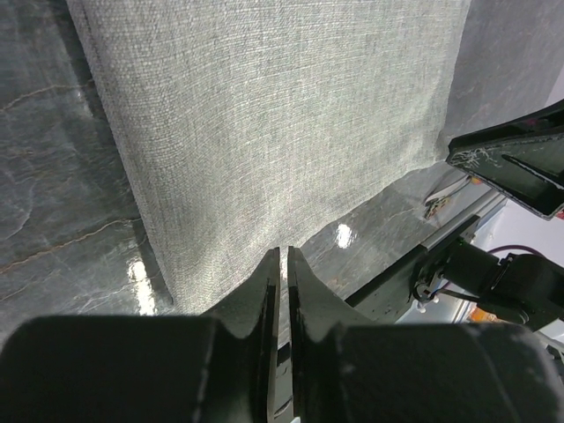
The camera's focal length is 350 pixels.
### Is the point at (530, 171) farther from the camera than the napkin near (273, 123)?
Yes

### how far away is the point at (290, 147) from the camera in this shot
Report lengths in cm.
Maybe 17.7 centimeters.

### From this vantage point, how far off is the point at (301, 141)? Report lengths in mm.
Around 181 millimeters.

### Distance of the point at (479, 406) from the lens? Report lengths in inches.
About 1.1 inches.

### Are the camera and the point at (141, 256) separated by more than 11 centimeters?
Yes

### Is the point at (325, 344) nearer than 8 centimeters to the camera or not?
Yes

